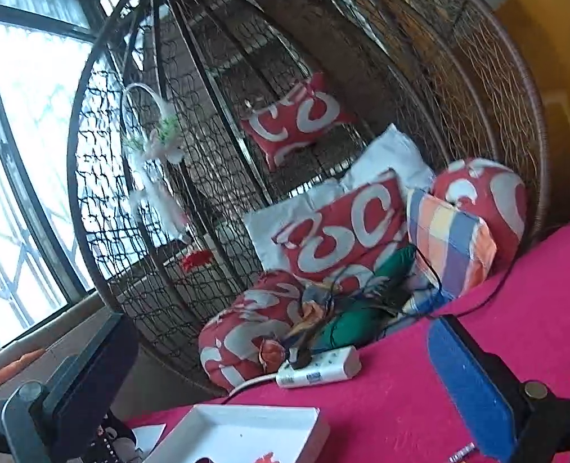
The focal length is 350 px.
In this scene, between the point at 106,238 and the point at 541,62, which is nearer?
the point at 541,62

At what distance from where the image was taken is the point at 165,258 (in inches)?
34.80

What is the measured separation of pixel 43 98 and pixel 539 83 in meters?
1.67

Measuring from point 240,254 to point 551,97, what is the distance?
0.93 metres

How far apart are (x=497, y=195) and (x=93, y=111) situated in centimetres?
87.1

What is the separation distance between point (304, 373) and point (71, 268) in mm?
748

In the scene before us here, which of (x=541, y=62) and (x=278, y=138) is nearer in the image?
(x=541, y=62)

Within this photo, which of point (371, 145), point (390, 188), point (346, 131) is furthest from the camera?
point (346, 131)

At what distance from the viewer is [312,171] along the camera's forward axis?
1.13 metres

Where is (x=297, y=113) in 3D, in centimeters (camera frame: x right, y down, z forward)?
(3.7, -34.5, 97.8)

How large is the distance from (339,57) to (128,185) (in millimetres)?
720

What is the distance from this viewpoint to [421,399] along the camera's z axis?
1.121 ft

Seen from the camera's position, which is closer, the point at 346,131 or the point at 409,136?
the point at 409,136

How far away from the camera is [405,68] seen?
0.86 meters

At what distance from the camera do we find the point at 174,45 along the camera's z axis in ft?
2.83

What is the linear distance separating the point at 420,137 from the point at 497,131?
1.022 ft

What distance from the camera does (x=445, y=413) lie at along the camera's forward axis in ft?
0.98

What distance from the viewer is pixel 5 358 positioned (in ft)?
1.69

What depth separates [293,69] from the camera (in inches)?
39.06

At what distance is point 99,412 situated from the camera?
0.08 metres

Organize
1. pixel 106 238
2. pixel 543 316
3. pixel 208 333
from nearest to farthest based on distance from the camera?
1. pixel 543 316
2. pixel 208 333
3. pixel 106 238

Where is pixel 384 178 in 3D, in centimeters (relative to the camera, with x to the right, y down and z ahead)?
(26.9, -14.2, 90.8)

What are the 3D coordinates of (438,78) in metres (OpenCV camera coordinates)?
(0.385, -0.378, 0.744)
